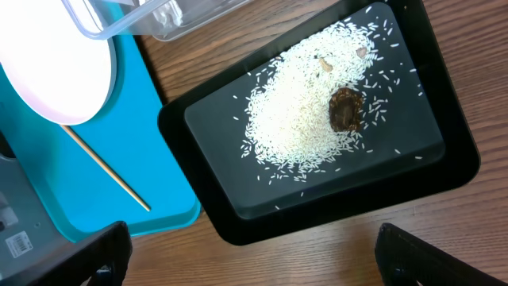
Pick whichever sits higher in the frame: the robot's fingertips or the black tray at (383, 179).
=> The black tray at (383, 179).
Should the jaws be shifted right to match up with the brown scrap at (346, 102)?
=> Yes.
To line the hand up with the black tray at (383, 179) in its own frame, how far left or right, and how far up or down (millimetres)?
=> Right by 139 mm / down by 78 mm.
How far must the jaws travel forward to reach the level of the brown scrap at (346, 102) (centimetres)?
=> Approx. 17.8 cm.
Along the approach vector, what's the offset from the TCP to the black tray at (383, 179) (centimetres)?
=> Approx. 16.1 cm.
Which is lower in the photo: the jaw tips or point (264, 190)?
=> The jaw tips.
